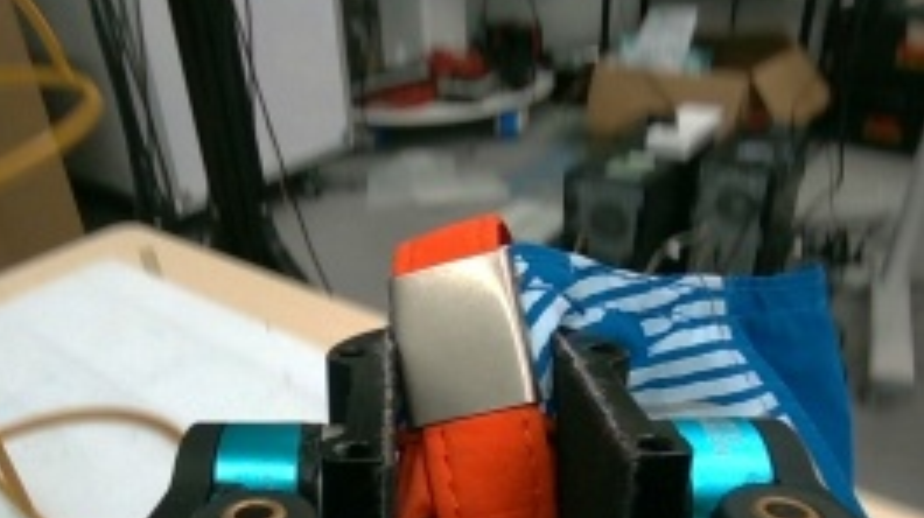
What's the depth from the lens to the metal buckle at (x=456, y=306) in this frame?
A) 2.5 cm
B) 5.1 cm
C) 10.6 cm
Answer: C
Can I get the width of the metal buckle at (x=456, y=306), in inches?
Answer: 0.7 in
